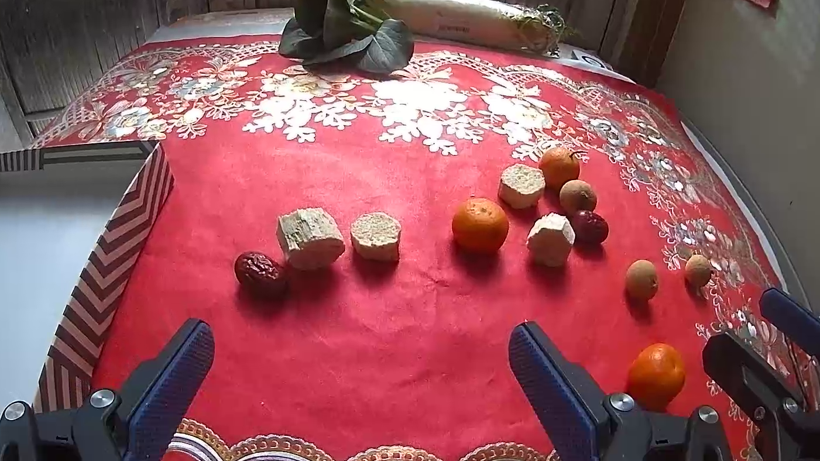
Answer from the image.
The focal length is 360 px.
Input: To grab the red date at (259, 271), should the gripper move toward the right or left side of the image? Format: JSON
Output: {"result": "left"}
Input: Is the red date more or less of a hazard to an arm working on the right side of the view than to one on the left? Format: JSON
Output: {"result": "less"}
